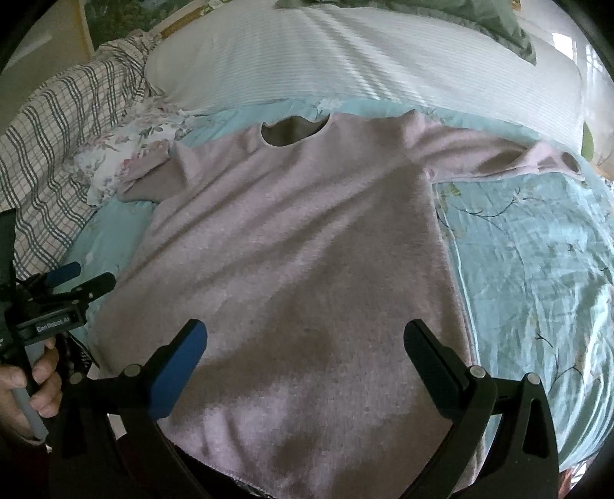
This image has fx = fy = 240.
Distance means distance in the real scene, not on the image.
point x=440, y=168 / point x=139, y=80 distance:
88 cm
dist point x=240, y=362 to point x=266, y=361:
2 cm
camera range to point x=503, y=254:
19 cm
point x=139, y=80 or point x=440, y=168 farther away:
Point x=139, y=80
